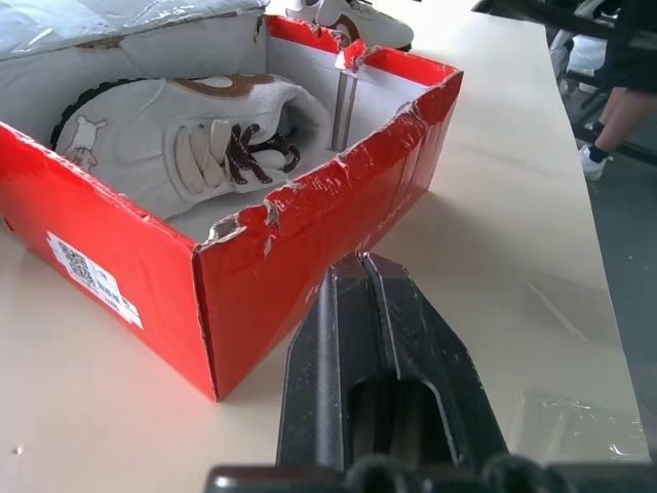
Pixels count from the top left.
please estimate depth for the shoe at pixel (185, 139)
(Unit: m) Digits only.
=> 0.202
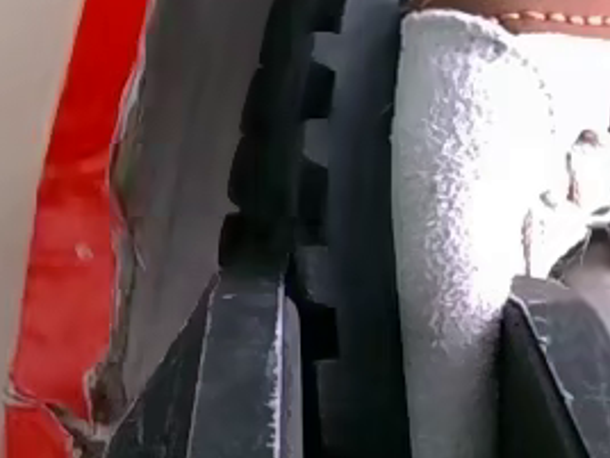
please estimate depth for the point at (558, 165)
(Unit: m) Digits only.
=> 0.094
